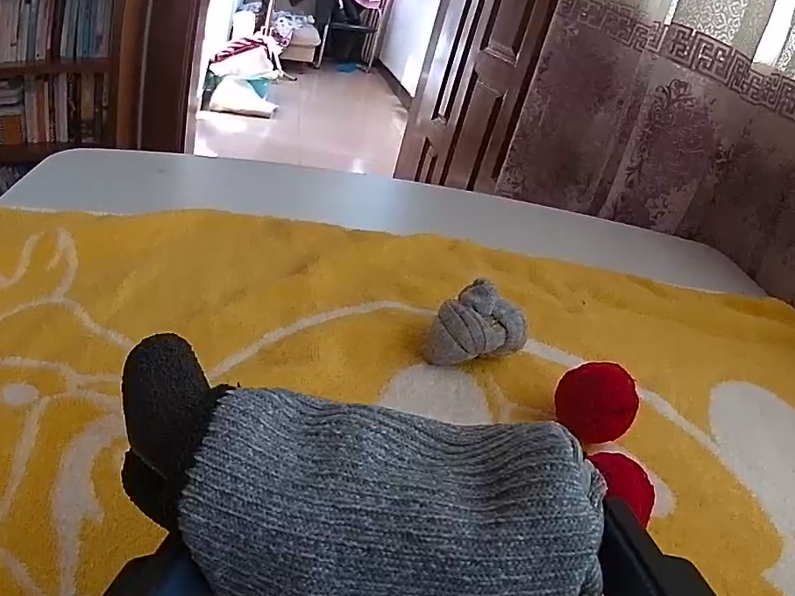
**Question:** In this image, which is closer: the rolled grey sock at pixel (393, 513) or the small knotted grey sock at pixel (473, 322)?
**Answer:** The rolled grey sock.

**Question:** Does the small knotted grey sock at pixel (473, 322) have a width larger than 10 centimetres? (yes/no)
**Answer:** No.

